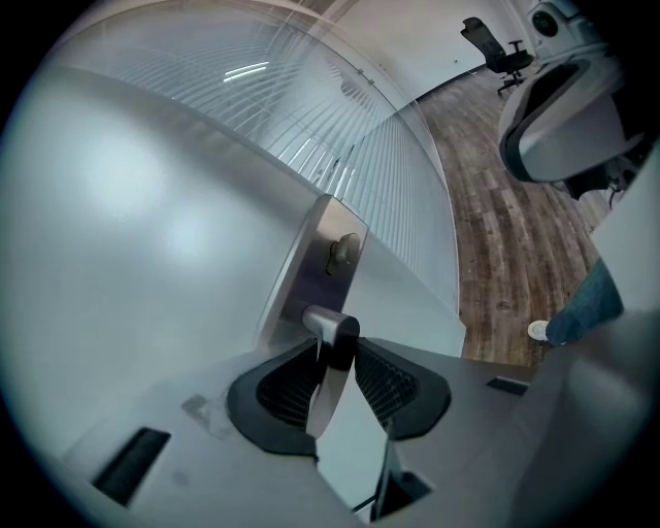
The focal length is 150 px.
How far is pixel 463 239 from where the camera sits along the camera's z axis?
87.4 centimetres

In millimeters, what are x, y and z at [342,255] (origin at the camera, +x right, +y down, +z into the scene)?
(9, -6, 135)

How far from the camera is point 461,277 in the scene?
793 mm

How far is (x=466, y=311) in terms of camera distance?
0.690 metres

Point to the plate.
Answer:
(316, 262)

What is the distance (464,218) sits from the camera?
91.9 cm

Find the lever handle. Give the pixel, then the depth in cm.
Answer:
(328,361), 8.9 cm

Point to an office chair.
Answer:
(502,46)

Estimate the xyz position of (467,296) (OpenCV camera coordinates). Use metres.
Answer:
(0.774, 0.199, 0.721)

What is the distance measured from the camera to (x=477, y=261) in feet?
2.459

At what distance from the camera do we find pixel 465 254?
0.830 m

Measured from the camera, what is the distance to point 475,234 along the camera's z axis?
0.815 meters

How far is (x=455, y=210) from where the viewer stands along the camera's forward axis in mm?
999
